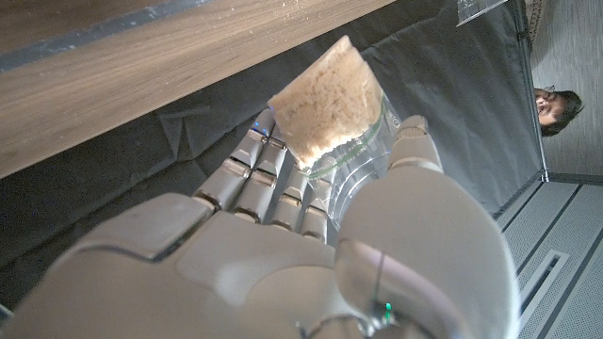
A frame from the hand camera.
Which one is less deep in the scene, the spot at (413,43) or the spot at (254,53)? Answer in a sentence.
The spot at (254,53) is in front.
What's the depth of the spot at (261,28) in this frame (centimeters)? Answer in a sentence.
The depth is 30.2cm.
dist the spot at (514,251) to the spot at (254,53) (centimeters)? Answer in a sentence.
I get 199.5cm.
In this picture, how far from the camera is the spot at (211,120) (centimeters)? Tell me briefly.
Roughly 44.7cm.
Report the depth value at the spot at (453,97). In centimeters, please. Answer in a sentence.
I'd say 70.7cm.
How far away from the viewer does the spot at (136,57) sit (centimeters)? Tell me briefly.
Somewhere near 21.3cm.
